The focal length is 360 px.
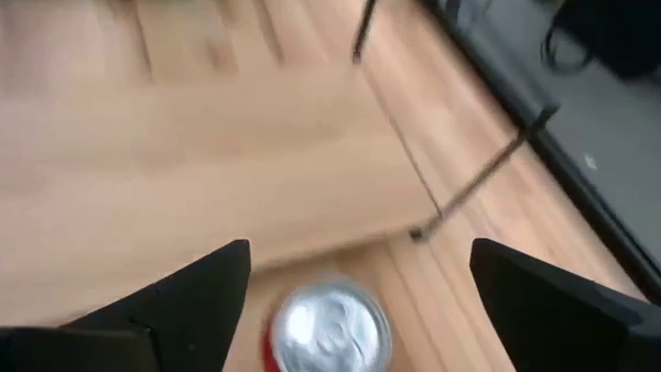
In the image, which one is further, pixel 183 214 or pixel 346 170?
pixel 346 170

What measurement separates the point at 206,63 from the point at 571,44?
231.5cm

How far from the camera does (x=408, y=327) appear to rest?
0.287 m

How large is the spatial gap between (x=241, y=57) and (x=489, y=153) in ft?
0.985

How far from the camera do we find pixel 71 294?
0.228 metres

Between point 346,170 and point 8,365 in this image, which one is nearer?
point 8,365

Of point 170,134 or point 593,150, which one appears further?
point 593,150

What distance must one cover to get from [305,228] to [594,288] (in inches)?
8.85

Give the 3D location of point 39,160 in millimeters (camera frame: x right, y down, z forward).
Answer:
(-221, -20, 270)

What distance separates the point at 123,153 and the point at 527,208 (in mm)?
384

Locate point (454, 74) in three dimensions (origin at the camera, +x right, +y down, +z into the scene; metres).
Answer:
(0.160, -0.144, 0.458)

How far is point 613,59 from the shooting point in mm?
1880

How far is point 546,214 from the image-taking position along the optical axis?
369mm

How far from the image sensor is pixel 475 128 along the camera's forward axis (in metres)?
0.415

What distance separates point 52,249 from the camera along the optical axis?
0.240 m

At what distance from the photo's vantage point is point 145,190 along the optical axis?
27.3cm

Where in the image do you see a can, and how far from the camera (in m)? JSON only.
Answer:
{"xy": [328, 334], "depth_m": 0.167}

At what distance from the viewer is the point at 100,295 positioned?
0.758 ft
